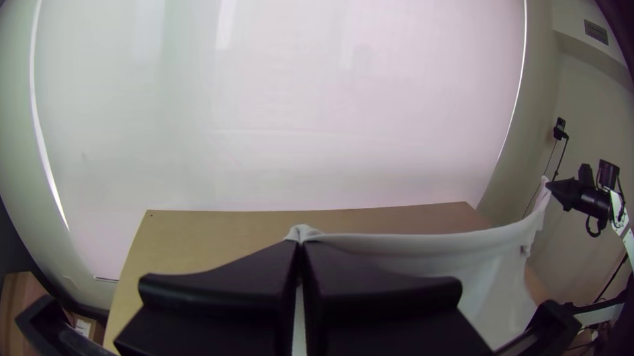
Point (326, 143) is how far from the camera?
Answer: 0.602 m.
Could you estimate how far point (277, 98) is from the camera?
Answer: 0.507 m.
Determine the distance from point (305, 216) to point (298, 74).
Answer: 0.372 m.
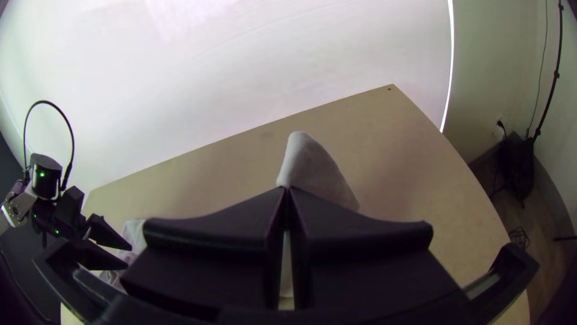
Point (458, 112) is how far from the camera?
Answer: 0.586 m.
Could you estimate how far point (210, 194) is from the camera?
Answer: 0.364 m.
Determine the distance from point (210, 194) to point (111, 152).
Answer: 0.463 m.
